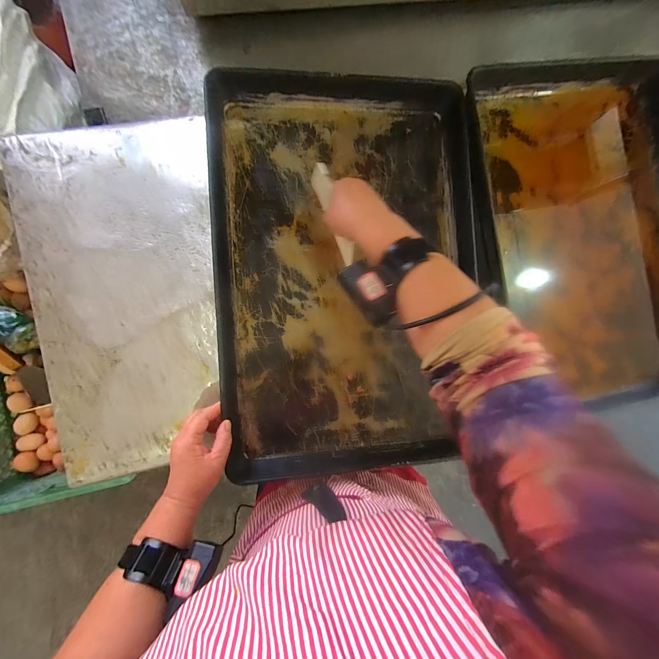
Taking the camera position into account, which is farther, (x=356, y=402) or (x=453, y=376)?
(x=356, y=402)

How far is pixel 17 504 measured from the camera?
22.72 inches

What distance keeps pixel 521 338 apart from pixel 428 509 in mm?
442

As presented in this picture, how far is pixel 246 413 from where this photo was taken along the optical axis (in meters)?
0.441

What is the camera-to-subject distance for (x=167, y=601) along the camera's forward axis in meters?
0.292

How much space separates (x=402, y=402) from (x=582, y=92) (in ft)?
2.149

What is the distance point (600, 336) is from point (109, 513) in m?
1.727

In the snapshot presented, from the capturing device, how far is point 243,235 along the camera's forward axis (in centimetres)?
44.5

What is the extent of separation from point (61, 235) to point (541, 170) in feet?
2.659

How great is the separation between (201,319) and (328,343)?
0.205m

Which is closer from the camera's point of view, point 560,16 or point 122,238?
point 122,238

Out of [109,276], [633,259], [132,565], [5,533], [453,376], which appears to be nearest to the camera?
[453,376]

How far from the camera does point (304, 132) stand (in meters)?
0.463

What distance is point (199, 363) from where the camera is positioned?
1.427 ft

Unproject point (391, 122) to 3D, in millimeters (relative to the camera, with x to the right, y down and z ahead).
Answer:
(107, -358, 481)

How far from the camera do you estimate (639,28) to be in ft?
2.023

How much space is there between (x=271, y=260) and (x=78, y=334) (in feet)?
1.023

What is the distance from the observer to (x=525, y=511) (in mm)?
165

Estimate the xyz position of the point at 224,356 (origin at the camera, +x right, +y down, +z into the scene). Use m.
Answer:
(-0.151, 0.039, 0.403)

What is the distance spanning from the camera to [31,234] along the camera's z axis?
1.366 ft

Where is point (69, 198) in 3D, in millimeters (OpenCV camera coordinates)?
(-397, -199, 425)

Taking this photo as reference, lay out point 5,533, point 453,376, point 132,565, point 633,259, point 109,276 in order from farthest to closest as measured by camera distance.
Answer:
point 5,533 > point 633,259 > point 109,276 > point 132,565 > point 453,376
